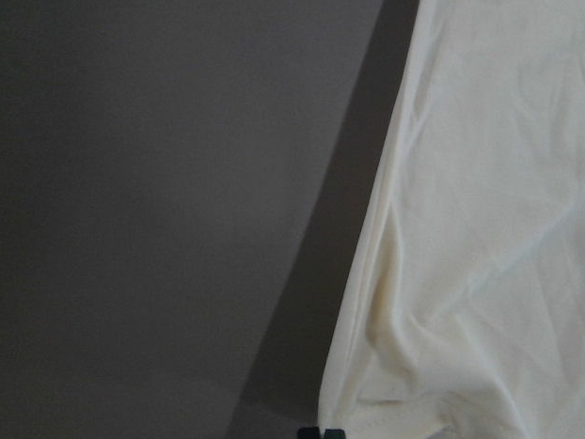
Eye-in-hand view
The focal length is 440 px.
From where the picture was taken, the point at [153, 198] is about 175mm away.
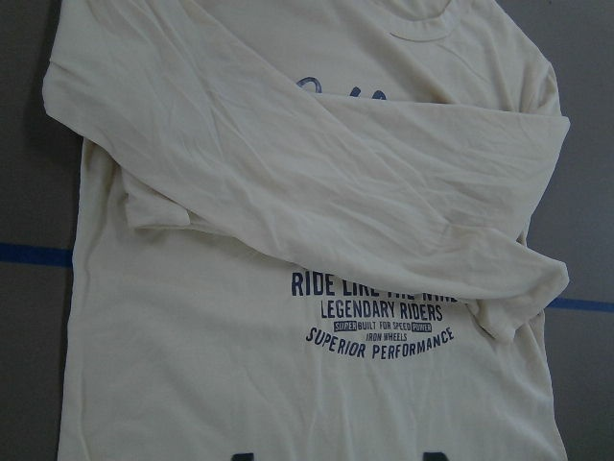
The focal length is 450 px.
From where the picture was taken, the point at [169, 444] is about 265mm away.
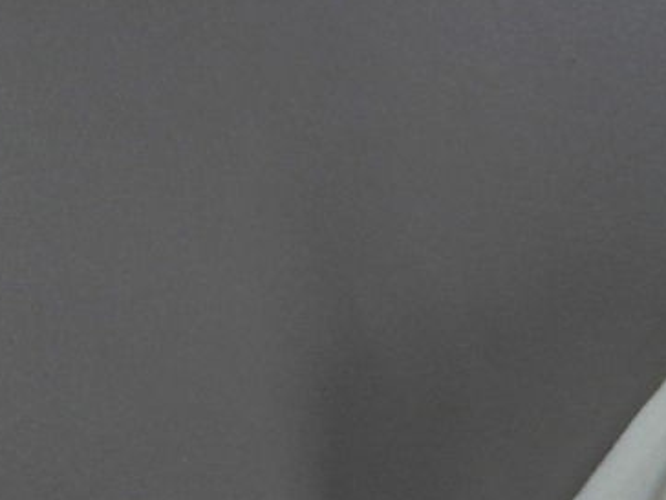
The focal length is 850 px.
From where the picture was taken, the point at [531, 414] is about 164mm away.
